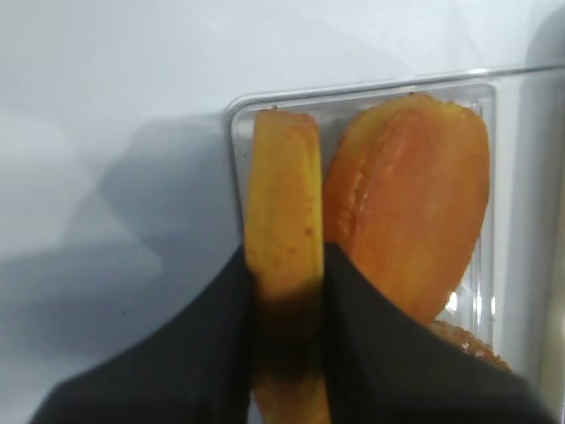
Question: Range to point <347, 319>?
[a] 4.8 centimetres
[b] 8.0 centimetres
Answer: [b]

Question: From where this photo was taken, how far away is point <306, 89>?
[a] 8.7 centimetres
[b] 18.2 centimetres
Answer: [b]

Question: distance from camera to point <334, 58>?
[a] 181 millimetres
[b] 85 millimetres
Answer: [a]

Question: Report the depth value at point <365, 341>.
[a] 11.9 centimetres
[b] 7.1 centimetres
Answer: [b]

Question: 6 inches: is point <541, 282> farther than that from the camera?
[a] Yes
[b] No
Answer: [a]

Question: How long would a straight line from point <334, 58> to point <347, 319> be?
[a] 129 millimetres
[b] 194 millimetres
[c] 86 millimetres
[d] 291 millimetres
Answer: [a]

